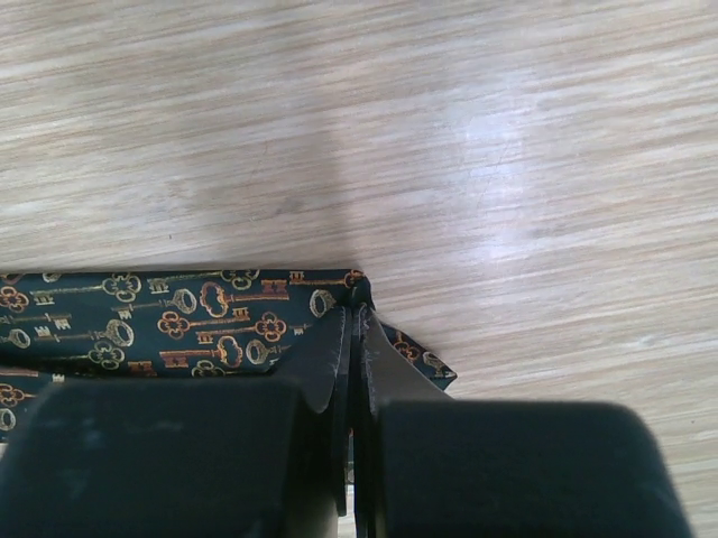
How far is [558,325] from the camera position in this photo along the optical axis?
0.157 metres

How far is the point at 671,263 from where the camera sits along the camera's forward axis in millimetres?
150

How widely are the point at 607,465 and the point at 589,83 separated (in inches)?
5.05

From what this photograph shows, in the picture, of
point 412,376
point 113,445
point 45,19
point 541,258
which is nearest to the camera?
point 113,445

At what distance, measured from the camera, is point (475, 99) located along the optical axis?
12.8 centimetres

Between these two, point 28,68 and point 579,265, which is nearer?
point 28,68

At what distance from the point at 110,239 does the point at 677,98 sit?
180 mm

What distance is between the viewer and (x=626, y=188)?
13.9 cm

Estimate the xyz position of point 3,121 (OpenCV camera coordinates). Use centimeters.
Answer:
(-10.3, -4.2, 12.5)

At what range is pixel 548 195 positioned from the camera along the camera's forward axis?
0.139m

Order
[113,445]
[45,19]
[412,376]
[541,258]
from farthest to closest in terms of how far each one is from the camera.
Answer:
1. [541,258]
2. [45,19]
3. [412,376]
4. [113,445]

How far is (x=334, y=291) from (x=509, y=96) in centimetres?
8.0

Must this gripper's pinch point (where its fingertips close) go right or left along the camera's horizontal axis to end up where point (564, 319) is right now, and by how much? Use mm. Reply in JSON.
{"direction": "right", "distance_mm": 76}

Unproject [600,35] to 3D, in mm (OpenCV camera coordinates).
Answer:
(68, -66, 123)

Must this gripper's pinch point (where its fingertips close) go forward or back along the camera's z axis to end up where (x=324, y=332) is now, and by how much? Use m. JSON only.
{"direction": "back", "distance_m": 0.032}

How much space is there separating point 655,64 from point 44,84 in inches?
6.88

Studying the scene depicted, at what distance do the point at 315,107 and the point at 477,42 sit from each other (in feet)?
0.160

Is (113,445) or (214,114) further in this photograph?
(214,114)

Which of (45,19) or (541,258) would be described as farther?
(541,258)

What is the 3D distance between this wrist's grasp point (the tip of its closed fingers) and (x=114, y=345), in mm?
84

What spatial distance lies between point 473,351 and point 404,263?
4.4cm

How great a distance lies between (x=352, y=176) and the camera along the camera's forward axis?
0.135m

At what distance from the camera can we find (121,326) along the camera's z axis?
0.492 ft

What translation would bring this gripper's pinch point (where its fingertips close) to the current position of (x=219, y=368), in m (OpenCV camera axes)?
(-0.048, 0.018, 0.007)

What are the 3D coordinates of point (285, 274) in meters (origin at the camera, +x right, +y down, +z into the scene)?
(-0.025, 0.002, 0.144)

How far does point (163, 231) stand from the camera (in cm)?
13.9

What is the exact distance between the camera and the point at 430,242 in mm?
144
